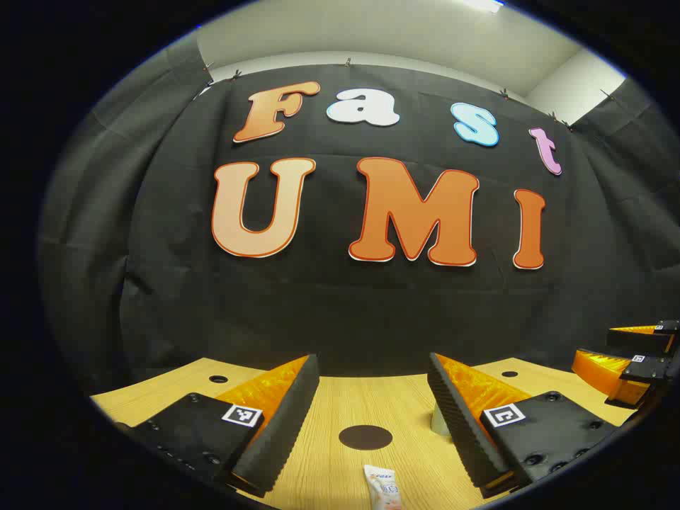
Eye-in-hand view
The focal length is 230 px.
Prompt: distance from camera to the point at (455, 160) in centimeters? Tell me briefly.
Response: 54.7 cm, roughly.

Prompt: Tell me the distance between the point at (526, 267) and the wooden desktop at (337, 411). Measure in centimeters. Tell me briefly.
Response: Straight line: 67.9 cm.

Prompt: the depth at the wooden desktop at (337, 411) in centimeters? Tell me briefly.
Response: Around 34.0 cm.

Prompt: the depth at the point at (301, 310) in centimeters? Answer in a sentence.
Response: Its depth is about 57.3 cm.

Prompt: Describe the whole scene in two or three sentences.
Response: A fisheye view looks between two black and orange gripper fingers over a light wooden table, where a small, mostly white packet lies near the front. Behind the table hangs a black cloth backdrop with colourful cut-out letters on it. Part of another black and orange device is visible at the right edge.

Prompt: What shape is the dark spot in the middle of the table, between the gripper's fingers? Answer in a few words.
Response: Round, like an oval

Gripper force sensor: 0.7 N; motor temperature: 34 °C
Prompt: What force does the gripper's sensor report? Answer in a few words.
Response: 0.7 N

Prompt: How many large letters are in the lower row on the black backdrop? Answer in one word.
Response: Three

